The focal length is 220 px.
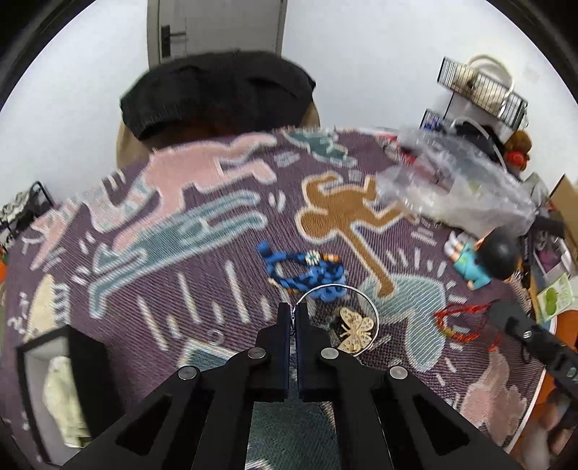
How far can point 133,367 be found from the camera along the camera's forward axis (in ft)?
0.448

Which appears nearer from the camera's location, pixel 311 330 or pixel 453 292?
pixel 311 330

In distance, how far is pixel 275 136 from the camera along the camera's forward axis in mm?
335

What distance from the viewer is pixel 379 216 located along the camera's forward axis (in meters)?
0.270

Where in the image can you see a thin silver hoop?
(373, 311)

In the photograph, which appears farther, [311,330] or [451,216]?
[451,216]

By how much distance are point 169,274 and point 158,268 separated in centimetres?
1.7

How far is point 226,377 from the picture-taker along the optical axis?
0.064m

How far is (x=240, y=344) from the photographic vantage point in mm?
166

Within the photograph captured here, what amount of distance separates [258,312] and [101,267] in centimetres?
19.1

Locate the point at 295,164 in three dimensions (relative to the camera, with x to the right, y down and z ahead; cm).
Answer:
(0.7, -13.0, 31.7)

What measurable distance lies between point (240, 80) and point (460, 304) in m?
0.587

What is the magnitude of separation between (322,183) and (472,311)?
262 mm

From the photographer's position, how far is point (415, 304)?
0.199 meters

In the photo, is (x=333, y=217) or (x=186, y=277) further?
(x=333, y=217)

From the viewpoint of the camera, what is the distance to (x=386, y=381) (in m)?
0.063

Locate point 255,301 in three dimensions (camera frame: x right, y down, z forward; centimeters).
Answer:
(-3.1, 4.4, 18.9)

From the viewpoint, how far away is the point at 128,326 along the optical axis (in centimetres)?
15.7

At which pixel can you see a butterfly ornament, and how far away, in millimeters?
(355, 330), 170 millimeters
